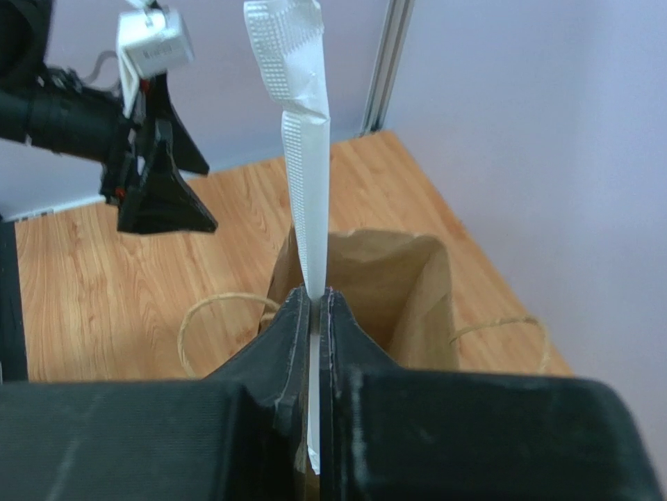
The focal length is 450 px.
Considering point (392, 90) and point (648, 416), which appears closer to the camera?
point (648, 416)

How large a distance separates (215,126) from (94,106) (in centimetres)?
49.8

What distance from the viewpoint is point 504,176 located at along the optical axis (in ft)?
2.221

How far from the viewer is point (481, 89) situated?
665 millimetres

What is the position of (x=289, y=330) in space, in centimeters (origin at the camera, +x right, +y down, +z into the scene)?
(-1.0, 1.9, 10.4)

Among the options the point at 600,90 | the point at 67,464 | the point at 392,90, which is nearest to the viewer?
the point at 67,464

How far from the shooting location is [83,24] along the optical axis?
590 mm

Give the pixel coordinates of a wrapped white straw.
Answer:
[306,157]

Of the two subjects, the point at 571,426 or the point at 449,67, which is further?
the point at 449,67

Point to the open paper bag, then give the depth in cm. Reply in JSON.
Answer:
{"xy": [401, 276], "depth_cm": 42.9}

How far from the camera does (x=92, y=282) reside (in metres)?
0.659

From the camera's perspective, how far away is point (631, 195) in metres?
0.509

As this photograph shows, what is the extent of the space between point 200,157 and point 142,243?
31.6 cm

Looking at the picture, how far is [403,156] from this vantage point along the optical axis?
34.98 inches

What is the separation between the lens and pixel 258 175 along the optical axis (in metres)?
0.819

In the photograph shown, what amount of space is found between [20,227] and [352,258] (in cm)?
60.3

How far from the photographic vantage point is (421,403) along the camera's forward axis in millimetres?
33

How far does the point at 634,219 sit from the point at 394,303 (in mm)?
293

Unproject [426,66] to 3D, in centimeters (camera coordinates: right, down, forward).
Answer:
(15.8, -31.2, 76.4)
